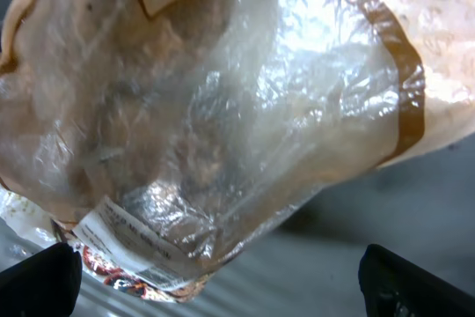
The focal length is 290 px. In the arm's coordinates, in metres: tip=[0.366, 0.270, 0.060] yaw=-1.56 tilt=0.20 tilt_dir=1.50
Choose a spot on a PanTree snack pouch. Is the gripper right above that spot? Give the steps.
PanTree snack pouch: at (180, 113)
Where the gripper would land: (210, 248)
Error right in the image ≈ -0.012 m
Error up in the image ≈ 0.046 m
Image right, in the arm's axes = (cos(yaw), sin(yaw)) = (cos(-1.56), sin(-1.56)) = (0.011, -1.000)
Image up, in the arm's axes = (-sin(yaw), cos(yaw)) = (1.000, 0.011)
Move = error right × image right + error up × image up = -0.012 × (0.011, -1.000) + 0.046 × (1.000, 0.011) = (0.046, 0.013) m
New position = tip + move = (0.366, 0.270) + (0.046, 0.013) = (0.412, 0.283) m
Distance to move = √(0.046² + 0.013²) = 0.048 m
Lined up (within 0.02 m)? 0.048 ≥ 0.02, so no
